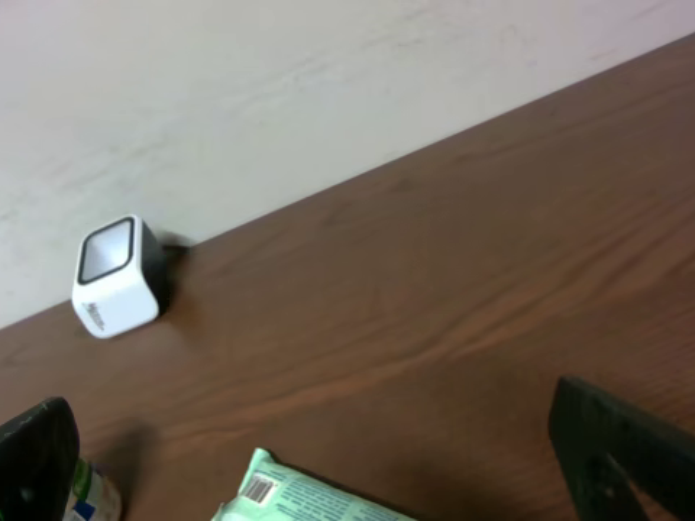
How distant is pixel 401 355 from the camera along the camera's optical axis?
1.088ft

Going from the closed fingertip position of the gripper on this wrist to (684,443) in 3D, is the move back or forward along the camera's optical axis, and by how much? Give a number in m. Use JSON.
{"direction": "back", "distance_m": 0.024}

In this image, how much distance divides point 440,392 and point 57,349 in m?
0.463

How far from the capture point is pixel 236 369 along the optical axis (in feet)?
1.253

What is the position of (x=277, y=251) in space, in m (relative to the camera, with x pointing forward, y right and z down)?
(0.519, -0.079, -0.011)

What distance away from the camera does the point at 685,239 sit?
0.325 m

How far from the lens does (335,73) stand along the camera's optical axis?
53.4 centimetres

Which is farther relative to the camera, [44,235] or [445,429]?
[44,235]

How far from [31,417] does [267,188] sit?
1.747 ft

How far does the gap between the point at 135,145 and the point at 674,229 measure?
531 mm

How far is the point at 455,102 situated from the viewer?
0.571 metres

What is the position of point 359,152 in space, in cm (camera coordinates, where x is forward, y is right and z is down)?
(58.7, 1.4, -13.4)

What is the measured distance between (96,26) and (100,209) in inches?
8.58

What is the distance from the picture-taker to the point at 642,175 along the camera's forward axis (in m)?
0.395

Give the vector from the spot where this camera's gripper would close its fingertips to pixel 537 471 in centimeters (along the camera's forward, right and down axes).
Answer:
(14.4, 10.2, 6.9)

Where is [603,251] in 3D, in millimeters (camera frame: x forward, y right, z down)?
(343, 176, -7)

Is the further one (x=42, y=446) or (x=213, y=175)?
(x=213, y=175)

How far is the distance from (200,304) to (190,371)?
10.0 centimetres

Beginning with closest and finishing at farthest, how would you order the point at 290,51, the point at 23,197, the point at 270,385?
the point at 270,385 → the point at 290,51 → the point at 23,197

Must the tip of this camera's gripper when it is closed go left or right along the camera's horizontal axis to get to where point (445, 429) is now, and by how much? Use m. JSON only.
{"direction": "right", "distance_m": 0.065}

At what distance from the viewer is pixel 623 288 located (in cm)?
31.0

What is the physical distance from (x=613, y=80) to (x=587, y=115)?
0.084m

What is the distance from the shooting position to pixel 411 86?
1.818ft

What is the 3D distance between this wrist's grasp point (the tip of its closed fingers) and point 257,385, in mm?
279

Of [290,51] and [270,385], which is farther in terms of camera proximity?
[290,51]

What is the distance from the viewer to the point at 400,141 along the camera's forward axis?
1.926ft

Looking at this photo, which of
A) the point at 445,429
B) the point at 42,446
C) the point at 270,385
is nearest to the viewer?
the point at 42,446
